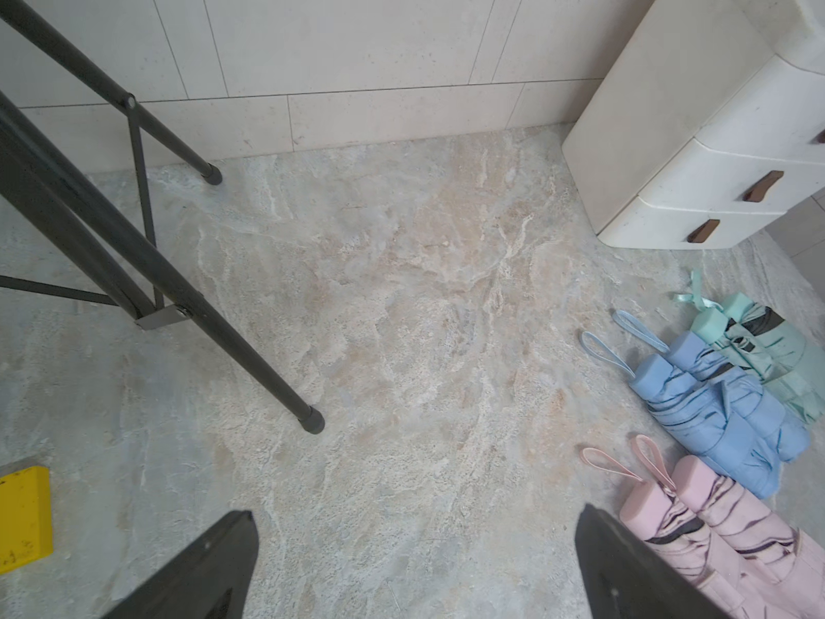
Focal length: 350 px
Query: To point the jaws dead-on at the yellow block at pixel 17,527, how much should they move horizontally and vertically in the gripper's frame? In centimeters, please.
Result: left by 27.8 centimeters; down by 13.6 centimeters
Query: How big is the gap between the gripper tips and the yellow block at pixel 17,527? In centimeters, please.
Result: 32.3 centimeters
